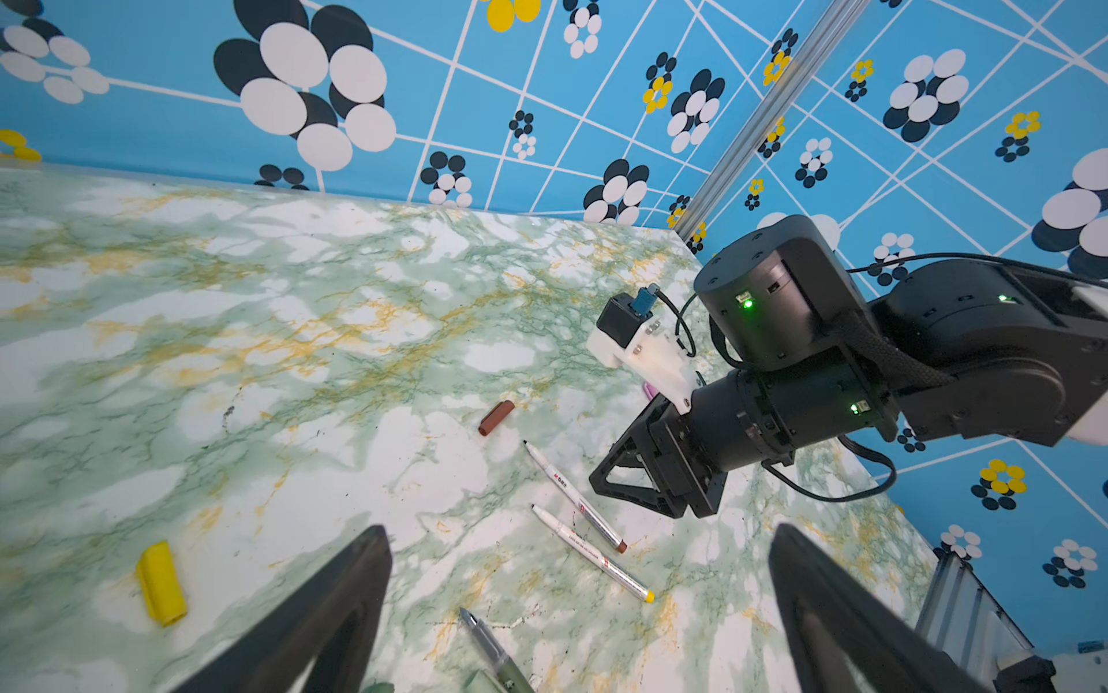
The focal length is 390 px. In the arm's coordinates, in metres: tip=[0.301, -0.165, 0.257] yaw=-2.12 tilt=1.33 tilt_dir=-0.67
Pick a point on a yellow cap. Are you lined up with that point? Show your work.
Yellow cap: pixel (161, 582)
Spot straight below the gripper: (400, 690)
Offset right in the image ≈ -0.142 m
Offset up in the image ≈ 0.036 m
Image right, in the arm's axes = (cos(yaw), sin(yaw)) = (cos(-2.12), sin(-2.12)) = (-0.522, -0.853)
Image up, in the arm's axes = (-sin(yaw), cos(yaw)) = (0.853, -0.522)
Move = offset right × image right + offset up × image up = -0.142 × (-0.522, -0.853) + 0.036 × (0.853, -0.522) = (0.105, 0.102) m
Goal = tip + move = (0.301, -0.165) + (0.105, 0.102) = (0.406, -0.063) m
Distance to move = √(0.105² + 0.102²) = 0.146 m
Lined up (within 0.02 m)? 0.146 ≥ 0.02, so no
